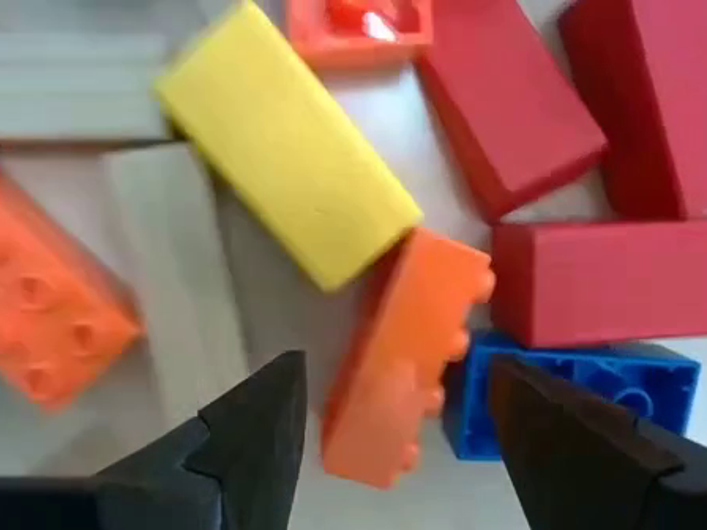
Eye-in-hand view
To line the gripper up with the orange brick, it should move 0 millimetres left and 8 millimetres down.
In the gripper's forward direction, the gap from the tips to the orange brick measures 12 millimetres.
